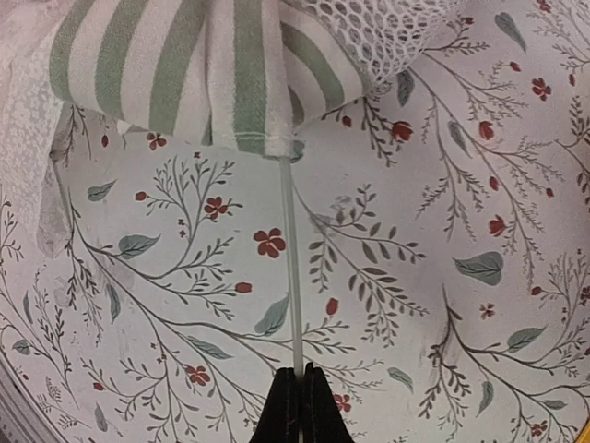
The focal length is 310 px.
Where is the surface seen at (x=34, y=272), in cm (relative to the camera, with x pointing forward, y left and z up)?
(18.4, 20.4, -4.1)

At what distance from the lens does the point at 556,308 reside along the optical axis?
0.15 metres

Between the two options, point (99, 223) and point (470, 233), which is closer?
point (470, 233)

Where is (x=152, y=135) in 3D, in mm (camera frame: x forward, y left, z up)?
(173, 88, 51)

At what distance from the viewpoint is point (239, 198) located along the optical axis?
16.8cm

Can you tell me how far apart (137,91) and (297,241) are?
10.7 centimetres

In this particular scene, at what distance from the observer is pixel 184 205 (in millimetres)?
171

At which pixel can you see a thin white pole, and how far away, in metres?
(289, 269), 0.166 metres

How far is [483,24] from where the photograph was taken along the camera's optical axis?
0.15 metres

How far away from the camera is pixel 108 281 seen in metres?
0.18

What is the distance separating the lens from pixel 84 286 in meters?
0.18

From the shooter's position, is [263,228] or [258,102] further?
[263,228]

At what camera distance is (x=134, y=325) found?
0.17m

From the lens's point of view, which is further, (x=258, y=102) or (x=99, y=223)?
(x=99, y=223)

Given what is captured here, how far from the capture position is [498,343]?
0.15m

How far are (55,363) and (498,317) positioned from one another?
321mm

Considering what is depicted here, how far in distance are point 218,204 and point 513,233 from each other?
17.1cm

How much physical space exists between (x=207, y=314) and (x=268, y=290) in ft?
0.13
